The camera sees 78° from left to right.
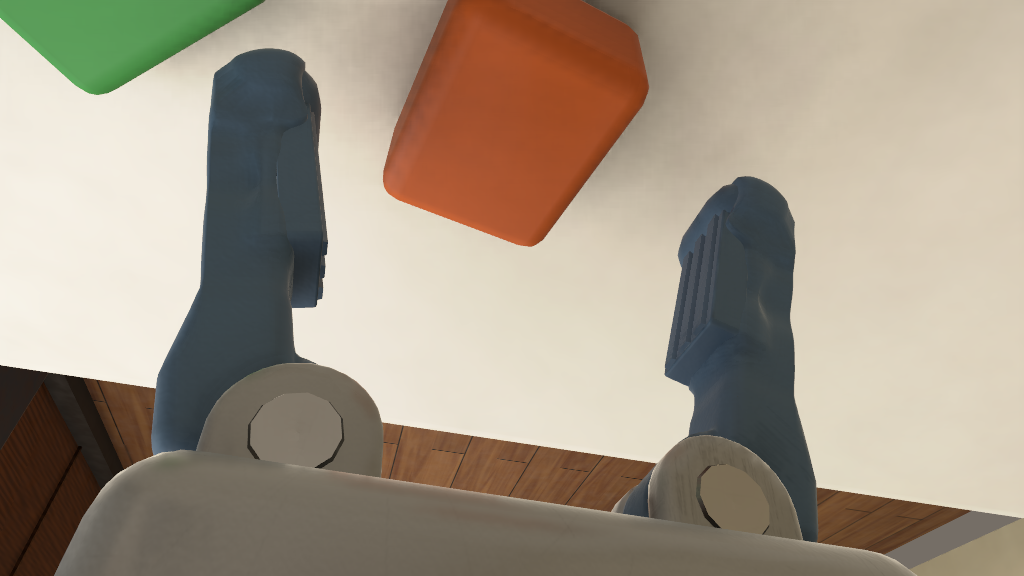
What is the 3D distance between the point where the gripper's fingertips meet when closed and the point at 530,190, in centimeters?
1.3

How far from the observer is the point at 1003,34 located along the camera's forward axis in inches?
5.21

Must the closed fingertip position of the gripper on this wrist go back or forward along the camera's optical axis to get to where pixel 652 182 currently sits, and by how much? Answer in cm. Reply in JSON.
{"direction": "forward", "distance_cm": 4.3}

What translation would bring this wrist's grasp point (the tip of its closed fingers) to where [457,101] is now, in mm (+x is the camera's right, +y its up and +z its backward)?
(-11, 11, 3)

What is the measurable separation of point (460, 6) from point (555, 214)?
0.158 ft

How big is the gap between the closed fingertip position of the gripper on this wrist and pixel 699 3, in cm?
5.1

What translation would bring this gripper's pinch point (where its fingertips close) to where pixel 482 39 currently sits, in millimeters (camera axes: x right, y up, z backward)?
(-6, 19, 12)

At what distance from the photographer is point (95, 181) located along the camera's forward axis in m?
0.17

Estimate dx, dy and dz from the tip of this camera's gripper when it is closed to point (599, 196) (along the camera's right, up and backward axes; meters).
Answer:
(0.022, 0.000, -0.047)

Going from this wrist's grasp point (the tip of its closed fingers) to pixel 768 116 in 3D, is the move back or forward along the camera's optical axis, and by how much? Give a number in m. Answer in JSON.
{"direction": "forward", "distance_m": 0.028}

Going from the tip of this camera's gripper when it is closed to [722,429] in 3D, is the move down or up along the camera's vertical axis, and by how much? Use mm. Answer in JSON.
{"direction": "down", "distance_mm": 43}

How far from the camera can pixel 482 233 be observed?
0.18 metres

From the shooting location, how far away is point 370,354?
22.3 cm

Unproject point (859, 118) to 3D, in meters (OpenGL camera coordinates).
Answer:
(0.082, 0.040, -0.148)

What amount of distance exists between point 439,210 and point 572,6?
0.05 m

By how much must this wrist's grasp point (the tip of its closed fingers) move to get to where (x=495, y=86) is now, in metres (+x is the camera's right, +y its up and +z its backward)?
(-0.004, 0.013, 0.005)

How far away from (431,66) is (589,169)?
37 mm

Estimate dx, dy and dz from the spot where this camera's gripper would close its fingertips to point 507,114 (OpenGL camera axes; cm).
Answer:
(-0.2, 0.9, 0.1)

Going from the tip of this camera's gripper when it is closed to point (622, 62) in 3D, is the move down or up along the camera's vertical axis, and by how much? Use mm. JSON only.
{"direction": "up", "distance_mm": 18}

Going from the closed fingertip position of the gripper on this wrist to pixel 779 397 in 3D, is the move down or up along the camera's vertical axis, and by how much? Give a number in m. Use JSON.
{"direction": "down", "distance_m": 0.040}
